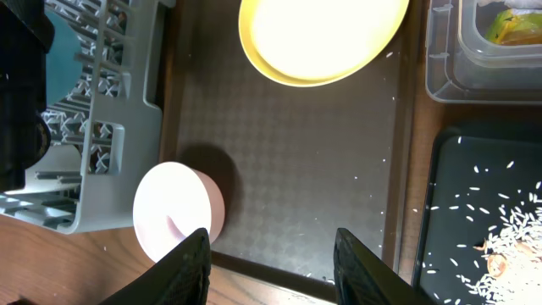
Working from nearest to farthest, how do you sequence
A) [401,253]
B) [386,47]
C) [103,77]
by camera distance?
[401,253]
[386,47]
[103,77]

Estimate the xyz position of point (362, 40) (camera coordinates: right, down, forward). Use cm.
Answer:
(9.7, -11.4, 28.0)

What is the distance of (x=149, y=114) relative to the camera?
0.377 m

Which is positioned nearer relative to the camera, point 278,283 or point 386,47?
point 386,47

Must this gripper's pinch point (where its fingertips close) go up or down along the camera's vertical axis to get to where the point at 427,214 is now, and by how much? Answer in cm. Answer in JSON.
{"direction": "down", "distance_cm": 2.3}

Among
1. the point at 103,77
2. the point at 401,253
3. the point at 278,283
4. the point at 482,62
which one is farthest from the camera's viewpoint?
the point at 103,77

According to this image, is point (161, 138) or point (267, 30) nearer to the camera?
point (267, 30)

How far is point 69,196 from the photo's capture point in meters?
0.447

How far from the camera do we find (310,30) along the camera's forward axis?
0.307 m

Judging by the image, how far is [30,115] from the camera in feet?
0.598

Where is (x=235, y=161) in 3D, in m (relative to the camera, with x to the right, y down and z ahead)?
(-0.040, 0.012, 0.337)

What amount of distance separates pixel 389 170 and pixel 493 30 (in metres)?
0.141

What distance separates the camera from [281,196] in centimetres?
30.8

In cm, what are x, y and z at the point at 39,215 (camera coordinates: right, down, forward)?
(-29.6, 8.3, 35.2)

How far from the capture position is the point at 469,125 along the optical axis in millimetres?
239

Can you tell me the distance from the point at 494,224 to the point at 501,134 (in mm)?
75

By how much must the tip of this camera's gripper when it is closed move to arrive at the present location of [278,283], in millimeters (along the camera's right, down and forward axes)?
(11, 111, 207)

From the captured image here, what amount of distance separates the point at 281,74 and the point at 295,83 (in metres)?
0.028

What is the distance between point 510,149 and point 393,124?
0.303 ft

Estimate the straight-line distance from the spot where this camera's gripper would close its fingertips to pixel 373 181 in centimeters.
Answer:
20.2

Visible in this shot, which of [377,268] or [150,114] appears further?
[150,114]

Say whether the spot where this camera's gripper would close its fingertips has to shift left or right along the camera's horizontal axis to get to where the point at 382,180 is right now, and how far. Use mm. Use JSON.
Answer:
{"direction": "right", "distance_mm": 110}

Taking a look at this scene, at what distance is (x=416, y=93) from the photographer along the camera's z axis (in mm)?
259

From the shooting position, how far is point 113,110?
13.05 inches

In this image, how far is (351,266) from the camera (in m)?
0.084

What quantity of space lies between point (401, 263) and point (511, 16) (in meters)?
0.223

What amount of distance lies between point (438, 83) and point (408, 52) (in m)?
0.041
